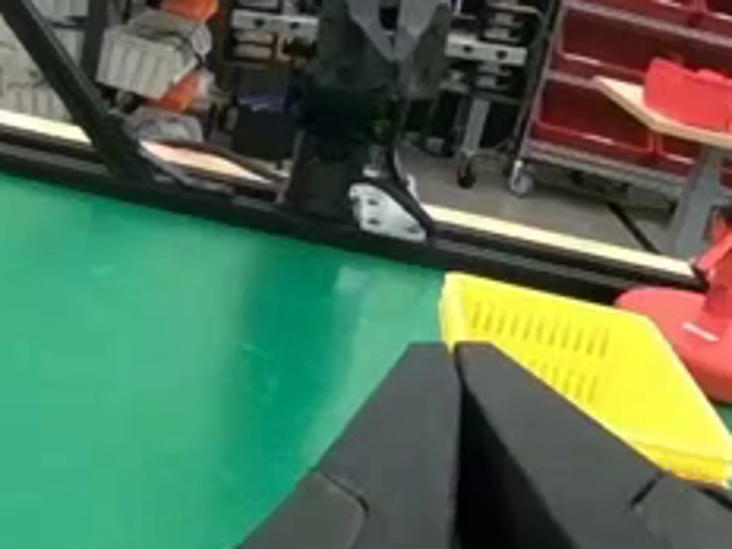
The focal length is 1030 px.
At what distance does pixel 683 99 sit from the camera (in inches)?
90.34

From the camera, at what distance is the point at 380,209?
0.773 m

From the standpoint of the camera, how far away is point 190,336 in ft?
1.803

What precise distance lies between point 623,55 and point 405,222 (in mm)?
3145

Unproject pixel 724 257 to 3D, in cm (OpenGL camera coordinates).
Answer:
(23.5, 1.2, -67.4)

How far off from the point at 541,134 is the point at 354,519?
383.2 cm

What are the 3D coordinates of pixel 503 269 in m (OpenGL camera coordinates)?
(0.100, 0.005, -0.749)

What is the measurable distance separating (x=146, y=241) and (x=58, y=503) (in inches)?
11.60

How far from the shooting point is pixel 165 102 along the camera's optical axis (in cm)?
290.2

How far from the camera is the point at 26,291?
55.5cm

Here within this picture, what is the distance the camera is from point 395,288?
0.688 meters

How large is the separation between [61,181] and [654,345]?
0.435m

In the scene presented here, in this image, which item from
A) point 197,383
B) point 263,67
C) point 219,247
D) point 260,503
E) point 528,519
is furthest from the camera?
point 219,247

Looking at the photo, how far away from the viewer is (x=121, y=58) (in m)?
2.716

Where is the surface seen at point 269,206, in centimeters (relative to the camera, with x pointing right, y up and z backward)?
(-7.1, 5.1, -74.7)

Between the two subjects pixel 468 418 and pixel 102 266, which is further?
pixel 102 266

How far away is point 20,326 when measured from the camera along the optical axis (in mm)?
515

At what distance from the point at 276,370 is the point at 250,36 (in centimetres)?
19.3

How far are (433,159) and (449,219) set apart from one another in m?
3.211

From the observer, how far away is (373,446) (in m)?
0.080

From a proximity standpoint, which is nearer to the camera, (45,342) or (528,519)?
(528,519)

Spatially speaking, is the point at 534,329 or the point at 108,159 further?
the point at 108,159

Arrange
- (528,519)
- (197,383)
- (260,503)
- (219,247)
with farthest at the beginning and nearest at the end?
(219,247), (197,383), (260,503), (528,519)
